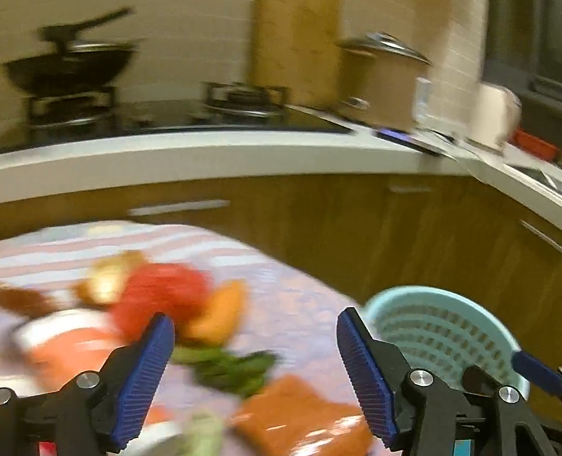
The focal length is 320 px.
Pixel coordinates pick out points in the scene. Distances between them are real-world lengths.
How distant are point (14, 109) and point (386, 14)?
1.376m

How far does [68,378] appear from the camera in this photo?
0.149 metres

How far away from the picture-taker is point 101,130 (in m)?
0.451

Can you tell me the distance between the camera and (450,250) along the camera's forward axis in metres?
0.857

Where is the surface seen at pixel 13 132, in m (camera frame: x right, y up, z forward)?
(-0.520, 0.196, 0.444)

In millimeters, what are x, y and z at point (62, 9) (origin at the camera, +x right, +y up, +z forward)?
(-609, 645, 592)

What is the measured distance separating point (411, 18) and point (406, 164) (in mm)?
965

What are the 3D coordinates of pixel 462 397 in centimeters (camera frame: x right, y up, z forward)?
(5.2, -4.7, 7.0)

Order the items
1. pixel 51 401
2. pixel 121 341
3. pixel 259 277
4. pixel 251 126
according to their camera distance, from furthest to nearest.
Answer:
pixel 251 126
pixel 259 277
pixel 121 341
pixel 51 401

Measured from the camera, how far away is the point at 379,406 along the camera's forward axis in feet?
0.242

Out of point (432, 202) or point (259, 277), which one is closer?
point (259, 277)

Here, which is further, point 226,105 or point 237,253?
point 226,105

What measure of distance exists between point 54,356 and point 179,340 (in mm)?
111

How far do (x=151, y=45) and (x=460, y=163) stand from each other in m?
0.915

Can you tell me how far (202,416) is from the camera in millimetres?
185

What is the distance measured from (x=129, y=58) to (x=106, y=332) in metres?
0.575

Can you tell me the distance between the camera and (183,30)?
800 millimetres

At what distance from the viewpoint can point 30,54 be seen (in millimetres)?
609

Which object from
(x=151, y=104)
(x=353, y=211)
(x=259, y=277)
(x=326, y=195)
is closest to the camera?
(x=259, y=277)

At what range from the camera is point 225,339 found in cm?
25.3

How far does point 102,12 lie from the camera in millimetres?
661

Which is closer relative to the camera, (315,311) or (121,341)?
(121,341)

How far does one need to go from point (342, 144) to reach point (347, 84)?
1.153 ft
